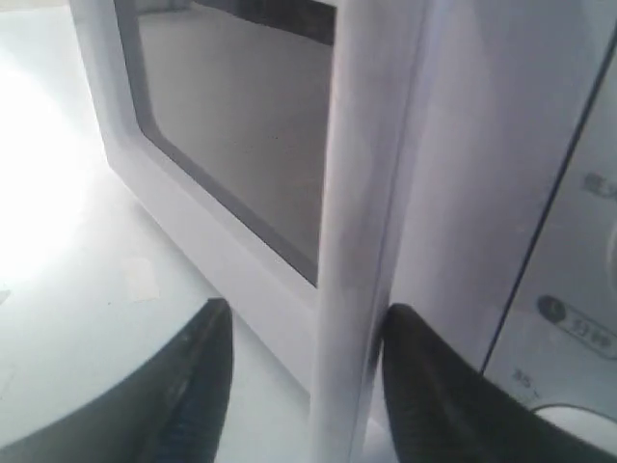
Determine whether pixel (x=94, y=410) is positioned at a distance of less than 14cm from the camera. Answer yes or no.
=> Yes.
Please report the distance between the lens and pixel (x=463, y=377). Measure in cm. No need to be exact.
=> 8cm.
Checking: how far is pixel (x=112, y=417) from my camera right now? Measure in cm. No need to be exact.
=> 7cm.
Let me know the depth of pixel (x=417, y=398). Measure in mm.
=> 85mm.
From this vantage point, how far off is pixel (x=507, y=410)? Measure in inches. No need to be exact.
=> 3in.
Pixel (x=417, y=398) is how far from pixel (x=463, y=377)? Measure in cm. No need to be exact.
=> 1cm.
